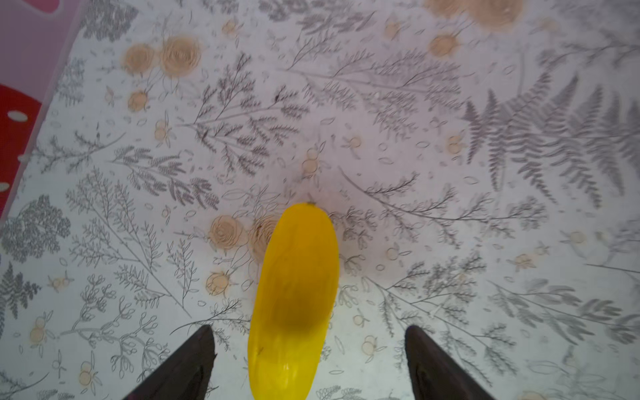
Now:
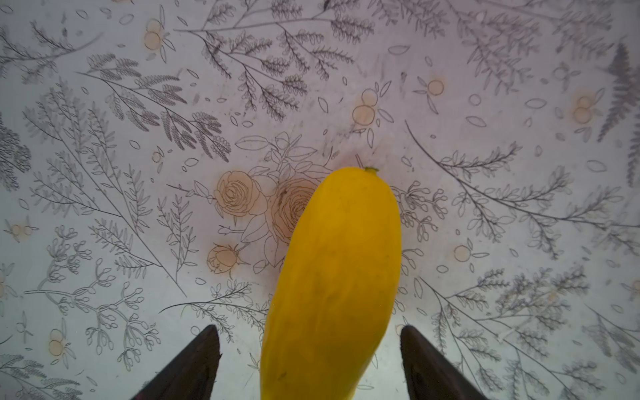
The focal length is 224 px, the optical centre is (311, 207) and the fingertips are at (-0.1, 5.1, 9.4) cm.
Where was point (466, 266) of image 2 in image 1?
[396, 263]
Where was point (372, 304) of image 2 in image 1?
[320, 301]
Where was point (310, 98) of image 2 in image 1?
[272, 159]
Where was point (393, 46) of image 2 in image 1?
[324, 119]
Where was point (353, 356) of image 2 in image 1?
[310, 339]
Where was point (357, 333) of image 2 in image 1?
[311, 323]
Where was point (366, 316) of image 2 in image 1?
[316, 310]
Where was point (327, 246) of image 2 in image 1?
[284, 263]
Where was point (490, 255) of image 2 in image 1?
[412, 252]
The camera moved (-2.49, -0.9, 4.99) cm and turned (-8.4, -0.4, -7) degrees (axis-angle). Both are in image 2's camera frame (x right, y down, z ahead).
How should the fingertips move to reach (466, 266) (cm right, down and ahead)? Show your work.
Same point in image 1: (396, 263)
Lens distortion: small
Without the rotation = (396, 263) rotated by (8.4, 0.4, 7) degrees = (390, 239)
Parallax in x = 390 - 466 = -76 px
Pixels from centre = 390 - 311 = 79 px
Depth = (focal length * move right - pixels from centre * move ahead) / parallax = (224 * (-2.49) - 79 * 4.99) / (-76) = (-557.76 - 394.21) / (-76) = -951.97 / (-76) = 12.5 cm
Right of the camera ≈ 8.7 cm
Down from the camera ≈ 3.1 cm
From the fingertips = (right, down, depth) - fingertips = (8.7, 3.1, 12.5) - (-0.1, 5.1, 9.4) = (8.8, -2.0, 3.1) cm
Would closing now pinch that exact spot? no
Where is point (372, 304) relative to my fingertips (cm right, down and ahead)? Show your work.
Same point in image 1: (320, 301)
Lens distortion: small
Without the rotation = (320, 301) rotated by (8.4, 0.4, 7) degrees = (312, 265)
Parallax in x = 312 - 372 = -60 px
Pixels from centre = 312 - 311 = 1 px
Depth = (focal length * move right - pixels from centre * move ahead) / parallax = (224 * (-2.49) - 1 * 4.99) / (-60) = (-557.76 - 4.99) / (-60) = -562.75 / (-60) = 9.4 cm
Right of the camera ≈ 2.5 cm
Down from the camera ≈ 3.8 cm
From the fingertips = (right, down, depth) - fingertips = (2.5, 3.8, 9.4) - (-0.1, 5.1, 9.4) = (2.6, -1.3, 0.0) cm
Would closing now pinch that exact spot? maybe
